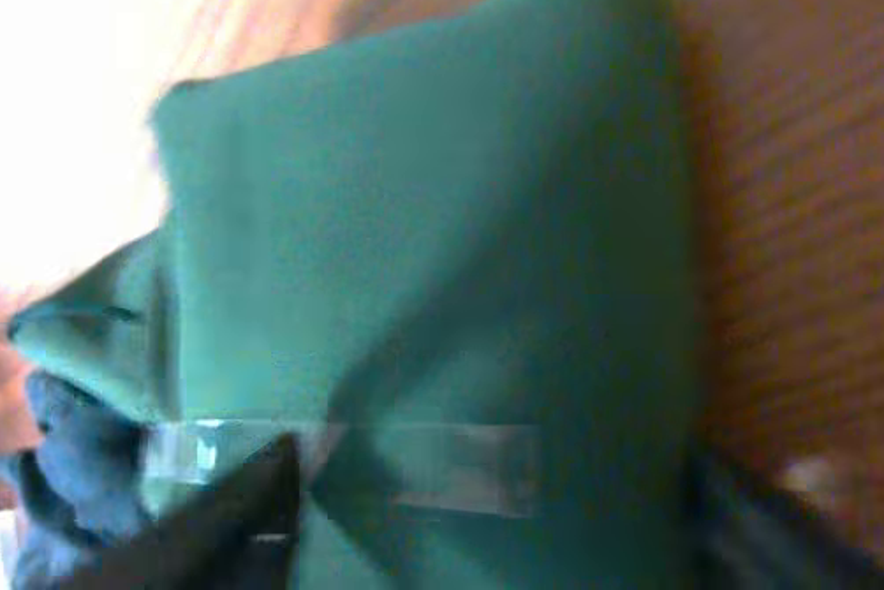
1. L/R offset to the green garment at (412, 266) from the tips?
Left: 12mm
2. Give the depth of the green garment at (412, 266) relative to the camera.
(A) 86mm
(B) 159mm
(C) 294mm
(D) 46mm
A
